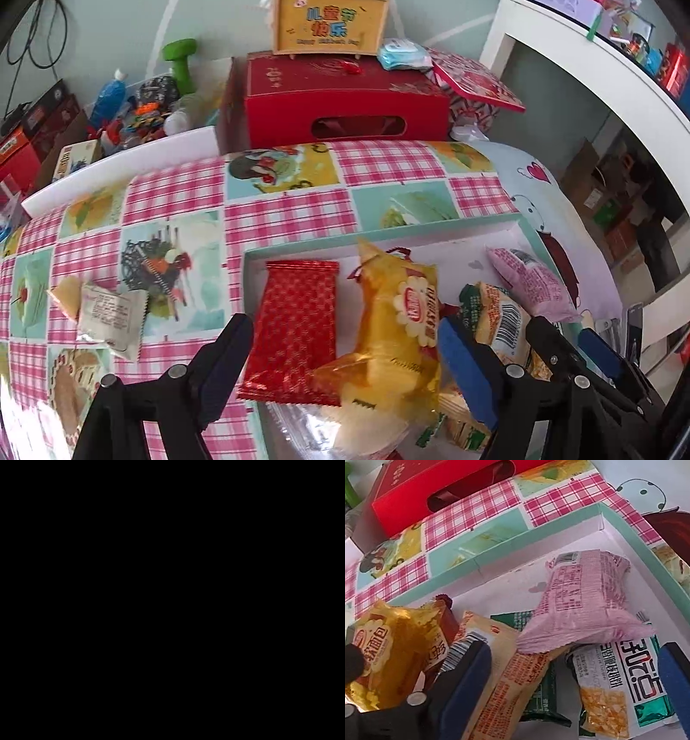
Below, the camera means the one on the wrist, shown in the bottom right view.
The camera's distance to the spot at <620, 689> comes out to 13.0 centimeters.
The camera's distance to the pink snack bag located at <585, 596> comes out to 13.4 centimeters.
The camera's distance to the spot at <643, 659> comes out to 13.2 centimeters.
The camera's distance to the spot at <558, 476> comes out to 28.4 centimeters.
